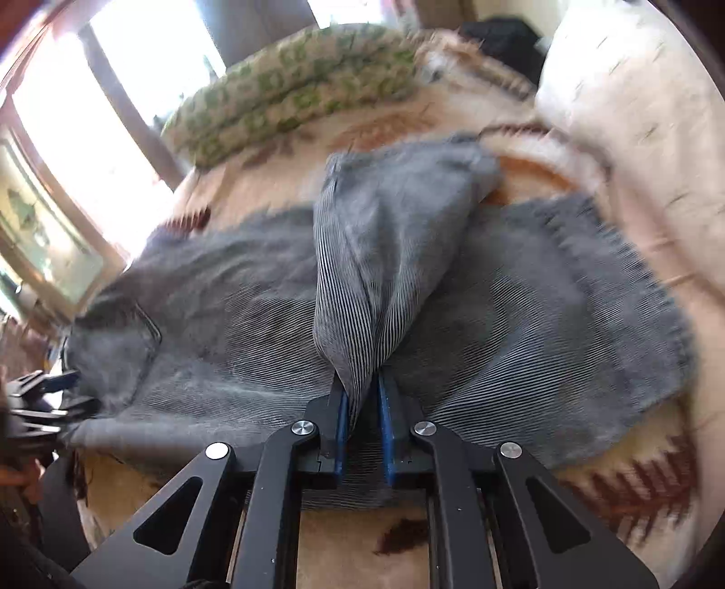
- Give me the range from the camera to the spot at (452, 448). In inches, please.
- Close to 2.7in.
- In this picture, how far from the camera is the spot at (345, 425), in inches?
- 3.4in, roughly.
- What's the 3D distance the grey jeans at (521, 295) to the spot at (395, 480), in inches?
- Around 4.3in, point to point.
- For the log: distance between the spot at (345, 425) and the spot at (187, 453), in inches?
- That's roughly 3.7in.
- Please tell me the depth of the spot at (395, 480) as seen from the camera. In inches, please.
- It's about 2.6in away.
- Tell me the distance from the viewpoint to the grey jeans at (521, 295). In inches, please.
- About 4.9in from the camera.
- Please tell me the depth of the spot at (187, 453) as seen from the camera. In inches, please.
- About 4.3in.
